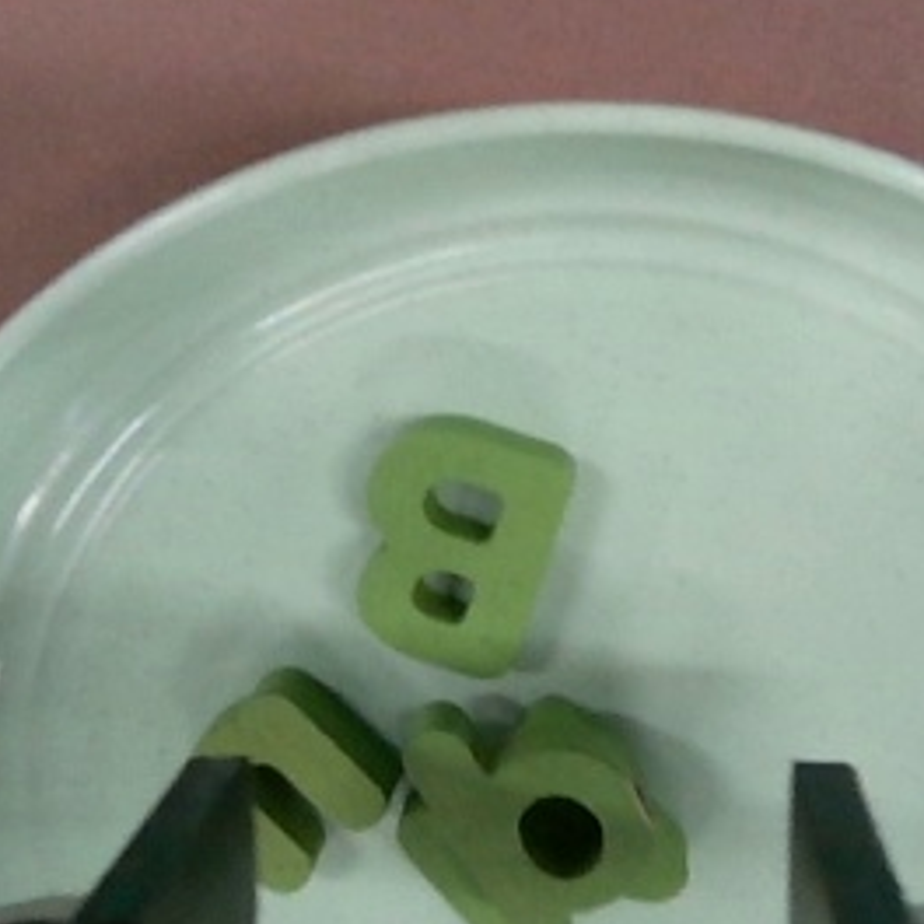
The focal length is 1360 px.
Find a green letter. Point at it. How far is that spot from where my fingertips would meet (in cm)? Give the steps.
Where the fingertips would meet: pixel (517, 870), depth ≈ 16.4 cm
Green letter: pixel (540, 827), depth ≈ 17.3 cm
Forward = object depth − fingertip depth = 17.3 − 16.4 = 0.9 cm
Right of the fingertips ≈ 0.2 cm
Down from the fingertips ≈ -0.2 cm
Total distance = √(forward² + right² + down²) = √(0.9² + 0.2² + (-0.2)²) = 0.9 cm
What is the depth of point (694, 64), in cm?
16.9
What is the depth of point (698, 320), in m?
0.170
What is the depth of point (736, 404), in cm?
17.3
